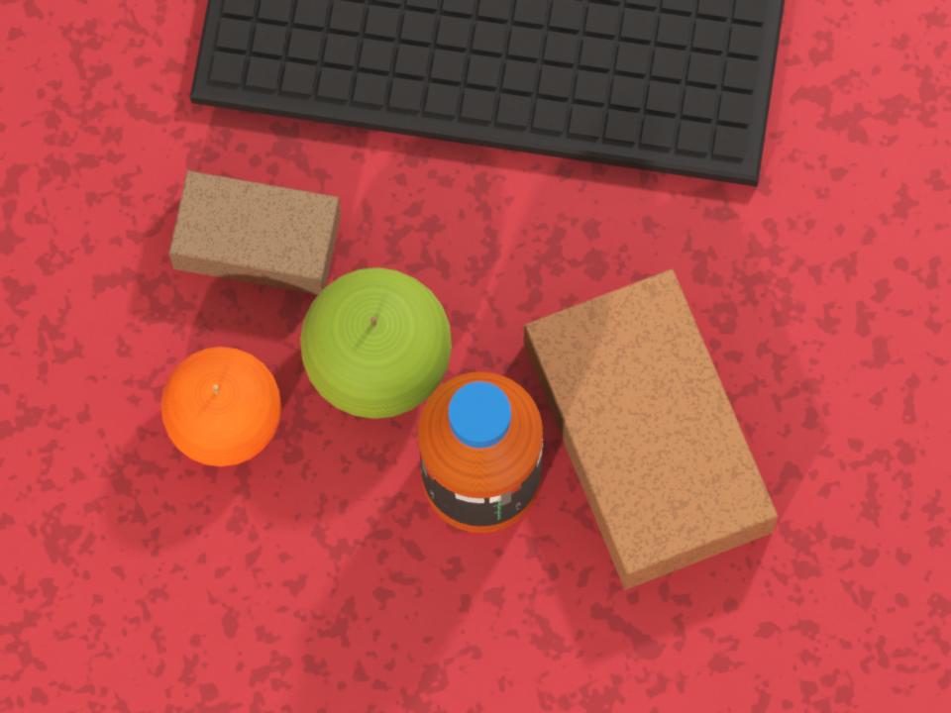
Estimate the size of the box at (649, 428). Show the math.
Real size ~ 14.3 cm
Edge pixels: (596, 298), (703, 558)
Apparent size = sqrt((703 - 596)**2 + (558 - 298)**2) = 281 px
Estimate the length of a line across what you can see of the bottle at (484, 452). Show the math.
Real size ~ 5.9 cm
Edge pixels: (420, 452), (541, 452)
Apparent size = 541 - 420 = 121 px
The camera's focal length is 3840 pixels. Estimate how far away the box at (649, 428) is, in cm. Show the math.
Distance = focal length * real size / apparent size = 3840 * 14.3 / 281 = 195.4 cm
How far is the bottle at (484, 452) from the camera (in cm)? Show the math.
Distance = focal length * real size / apparent size = 3840 * 5.9 / 121 = 187.2 cm
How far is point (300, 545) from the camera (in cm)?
196.1
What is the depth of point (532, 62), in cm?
201.5
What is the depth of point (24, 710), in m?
1.939
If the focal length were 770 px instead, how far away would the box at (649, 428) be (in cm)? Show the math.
Distance = focal length * real size / apparent size = 770 * 14.3 / 281 = 39.2 cm
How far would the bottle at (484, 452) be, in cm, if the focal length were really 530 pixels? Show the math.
Distance = focal length * real size / apparent size = 530 * 5.9 / 121 = 25.8 cm
